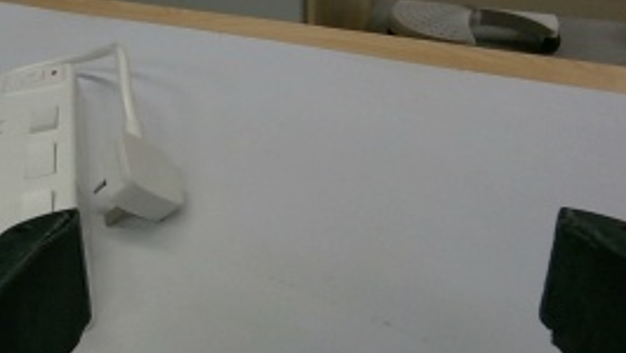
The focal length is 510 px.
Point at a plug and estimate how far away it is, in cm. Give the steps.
Location: (147, 189)
Endpoints: (142, 217), (152, 145)
Size in the image = √((152 - 142)² + (217 - 145)²) = 73 px
Actual size ≈ 3.6 cm
Depth = focal length × actual size / size in the image = 510 × 3.6 / 73 = 25.2 cm
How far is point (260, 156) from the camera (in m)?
0.290
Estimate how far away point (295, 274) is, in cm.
21.9
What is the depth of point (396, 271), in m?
0.218
